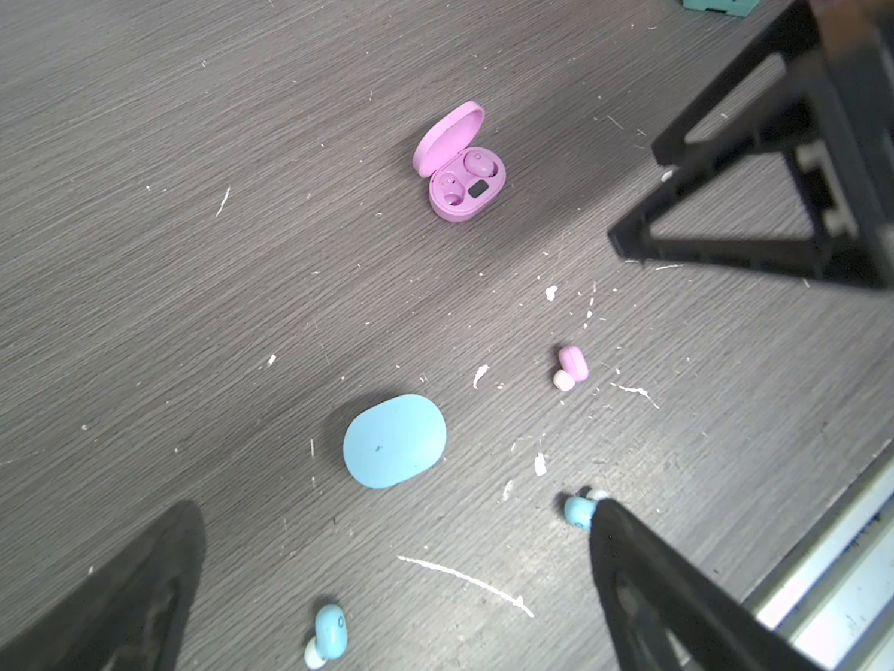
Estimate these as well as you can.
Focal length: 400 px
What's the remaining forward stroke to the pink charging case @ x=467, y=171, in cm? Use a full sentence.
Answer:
Counting only the direction the gripper points, the pink charging case @ x=467, y=171 is ahead of the jaw tips by 22.7 cm.
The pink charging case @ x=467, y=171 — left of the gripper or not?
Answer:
No
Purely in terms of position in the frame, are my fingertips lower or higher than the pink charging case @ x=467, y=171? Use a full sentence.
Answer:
The fingertips are lower in the frame.
